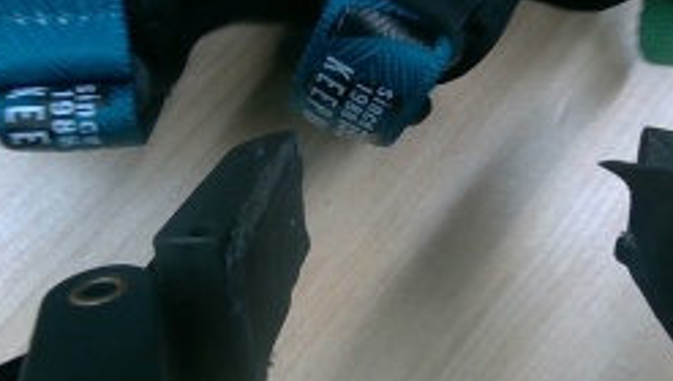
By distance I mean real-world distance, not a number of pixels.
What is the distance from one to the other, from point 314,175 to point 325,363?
0.151ft

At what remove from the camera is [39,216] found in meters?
0.15

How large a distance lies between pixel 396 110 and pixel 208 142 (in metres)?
0.07

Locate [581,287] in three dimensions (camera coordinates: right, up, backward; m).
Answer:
(0.061, -0.024, -0.141)

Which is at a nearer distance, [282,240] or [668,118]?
[282,240]

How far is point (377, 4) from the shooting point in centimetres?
9.3

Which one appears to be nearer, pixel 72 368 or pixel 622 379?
pixel 72 368

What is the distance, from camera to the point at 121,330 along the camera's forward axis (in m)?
0.07

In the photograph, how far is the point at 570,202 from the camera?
143 millimetres

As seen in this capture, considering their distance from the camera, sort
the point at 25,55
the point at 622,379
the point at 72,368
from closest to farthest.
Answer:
the point at 72,368 → the point at 25,55 → the point at 622,379

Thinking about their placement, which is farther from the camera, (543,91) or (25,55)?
(543,91)

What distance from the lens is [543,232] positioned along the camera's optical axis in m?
0.14

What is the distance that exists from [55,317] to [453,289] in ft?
0.31

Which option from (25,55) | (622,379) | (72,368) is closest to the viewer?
(72,368)

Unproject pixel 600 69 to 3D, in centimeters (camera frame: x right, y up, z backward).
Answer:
(6.8, 3.1, -14.4)

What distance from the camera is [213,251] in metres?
0.08

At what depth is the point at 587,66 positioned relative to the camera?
144 mm

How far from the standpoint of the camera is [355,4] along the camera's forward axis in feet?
0.30

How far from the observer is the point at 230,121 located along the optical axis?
0.500ft

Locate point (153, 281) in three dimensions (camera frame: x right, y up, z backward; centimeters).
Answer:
(-2.2, -1.1, -7.8)

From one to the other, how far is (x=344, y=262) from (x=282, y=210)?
54mm

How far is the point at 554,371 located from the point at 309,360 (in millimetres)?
60
